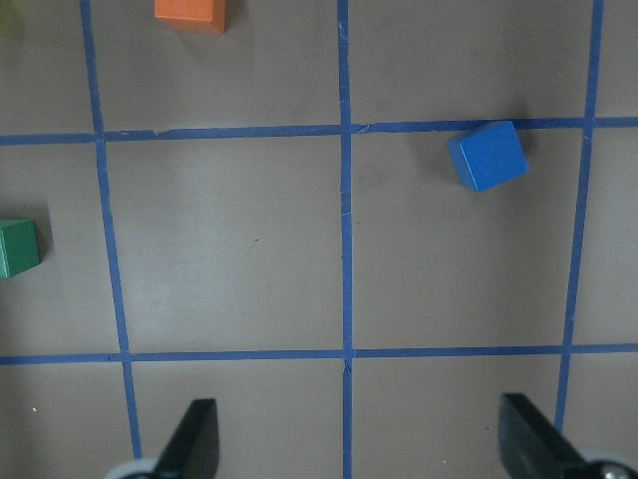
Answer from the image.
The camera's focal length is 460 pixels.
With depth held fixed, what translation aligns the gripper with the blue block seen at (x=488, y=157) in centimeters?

13.5 right, 10.2 up

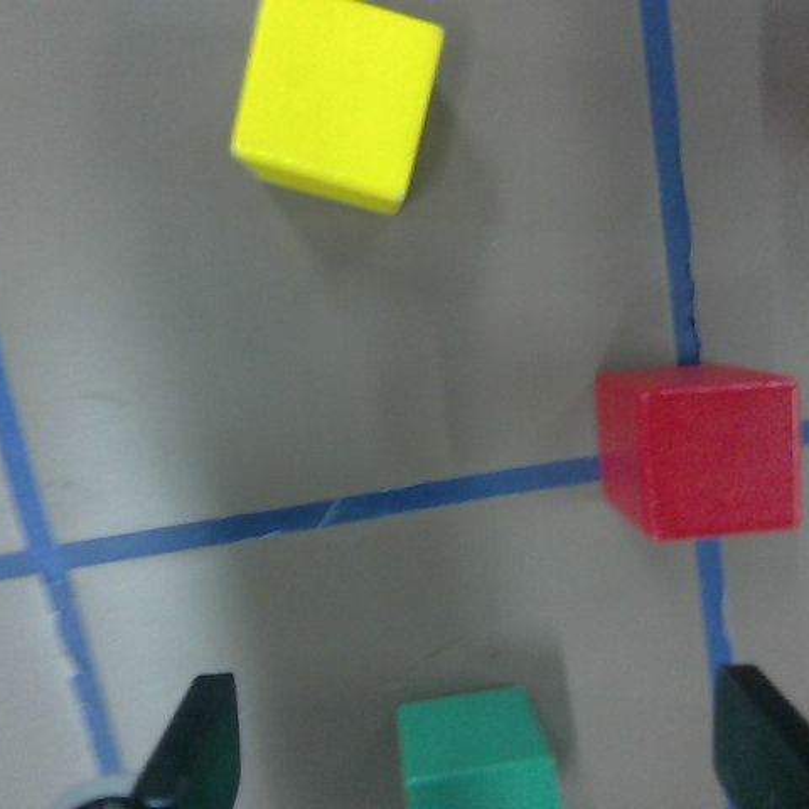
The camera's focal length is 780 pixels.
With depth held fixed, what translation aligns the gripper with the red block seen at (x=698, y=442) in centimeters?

7.5 right, 3.8 up

